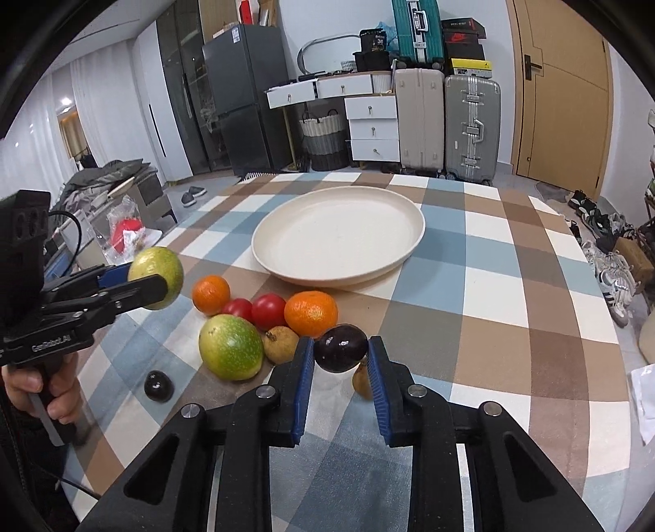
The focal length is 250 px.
Relative to the camera, the empty cream plate near x=340, y=233 sits at a depth of 30.2 cm.
Relative to the camera, the dark cherry near x=342, y=348 sits at a depth of 11.5 cm.
Relative to the camera, pixel x=366, y=215 sits at a depth of 32.2 cm.
Relative to the camera, pixel x=509, y=372 sits at a depth of 14.8 cm.
Relative to the camera, pixel x=125, y=307 sits at a depth of 11.9 cm.
Relative to the camera, pixel x=340, y=149 sits at a depth of 171.6 cm.
The distance from the camera to pixel x=211, y=377 is 18.1 cm.
